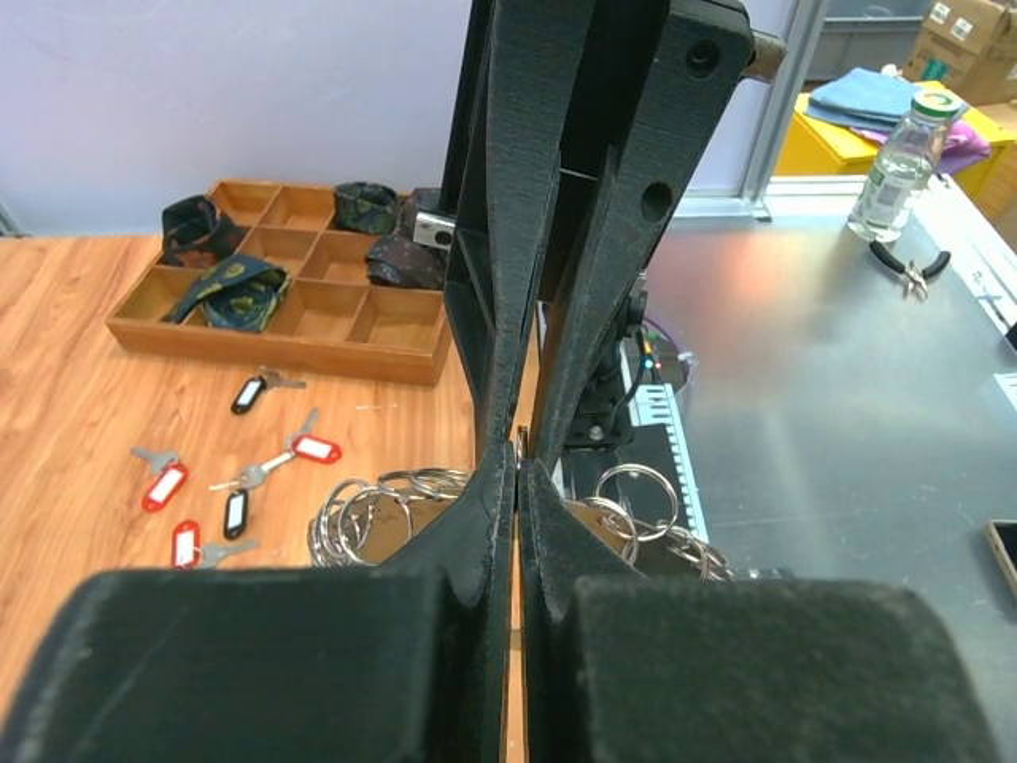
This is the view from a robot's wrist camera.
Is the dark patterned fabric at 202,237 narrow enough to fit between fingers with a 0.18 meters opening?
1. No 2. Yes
2.
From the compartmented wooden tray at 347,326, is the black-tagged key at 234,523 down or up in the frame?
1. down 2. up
1.
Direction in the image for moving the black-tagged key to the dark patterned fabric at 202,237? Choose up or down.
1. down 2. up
2.
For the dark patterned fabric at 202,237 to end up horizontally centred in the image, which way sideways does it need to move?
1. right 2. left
1.
